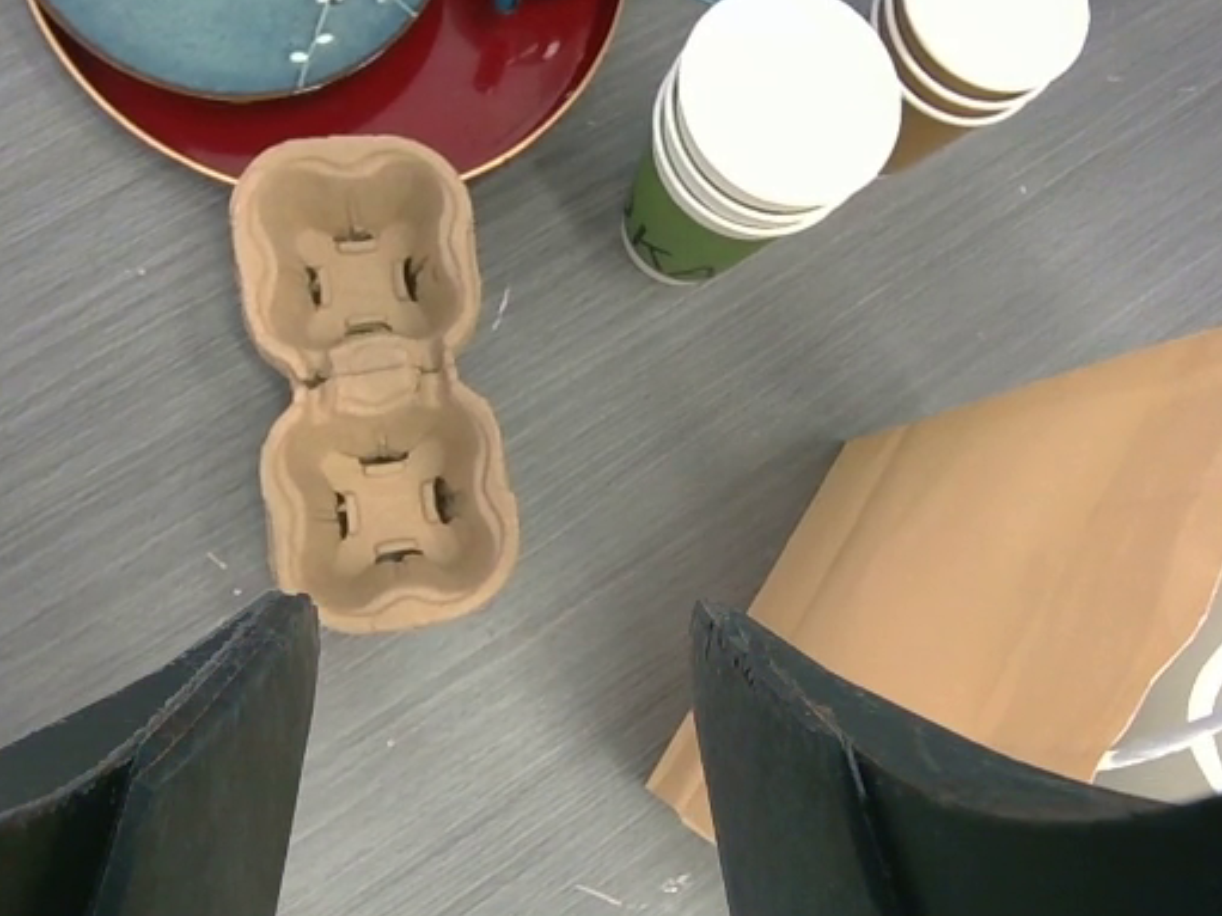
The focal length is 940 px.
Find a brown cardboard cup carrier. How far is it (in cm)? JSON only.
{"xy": [393, 517], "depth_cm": 43.3}
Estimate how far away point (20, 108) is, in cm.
45.0
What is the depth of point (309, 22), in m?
0.46
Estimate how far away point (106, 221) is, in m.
0.45
